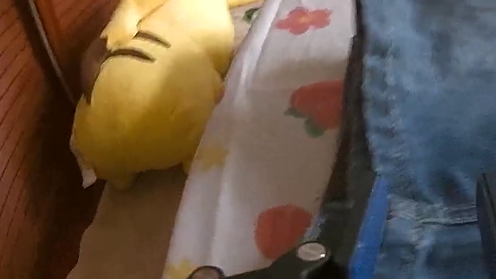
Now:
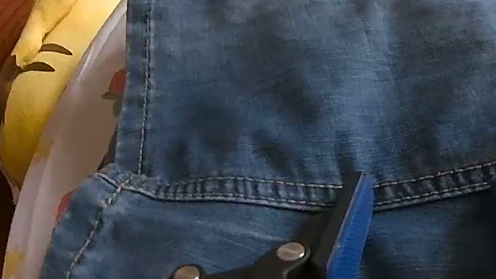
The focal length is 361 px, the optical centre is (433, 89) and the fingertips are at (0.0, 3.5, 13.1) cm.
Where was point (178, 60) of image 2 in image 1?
[415, 97]
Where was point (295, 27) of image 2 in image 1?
out of view
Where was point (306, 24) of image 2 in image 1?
out of view
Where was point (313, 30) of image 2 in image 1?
out of view
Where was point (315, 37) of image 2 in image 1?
out of view
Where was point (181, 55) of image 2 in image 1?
[417, 93]
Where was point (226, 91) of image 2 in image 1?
[467, 131]
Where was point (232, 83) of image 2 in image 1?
[470, 124]
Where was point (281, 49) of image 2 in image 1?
out of view
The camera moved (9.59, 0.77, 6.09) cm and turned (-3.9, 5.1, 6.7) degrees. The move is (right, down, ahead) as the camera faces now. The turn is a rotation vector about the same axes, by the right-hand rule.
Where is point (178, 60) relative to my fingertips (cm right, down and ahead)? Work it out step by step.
Same point in image 1: (415, 97)
Lens distortion: too large to triangulate
Estimated depth ~ 13.9 cm
Right of the camera ~ -12.1 cm
Down from the camera ~ -1.4 cm
Offset = (right, down, depth) - fingertips = (-12.1, -1.4, 13.9) - (0.0, 3.5, 13.1) = (-12.1, -4.9, 0.8) cm
Between the fingers? no
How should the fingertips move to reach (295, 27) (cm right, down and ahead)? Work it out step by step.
Same point in image 1: out of view, so can't triangulate
Estimated depth ~ 16.2 cm
Right of the camera ~ -6.6 cm
Down from the camera ~ -3.0 cm
Offset = (right, down, depth) - fingertips = (-6.6, -3.0, 16.2) - (0.0, 3.5, 13.1) = (-6.6, -6.5, 3.1) cm
Between the fingers? no
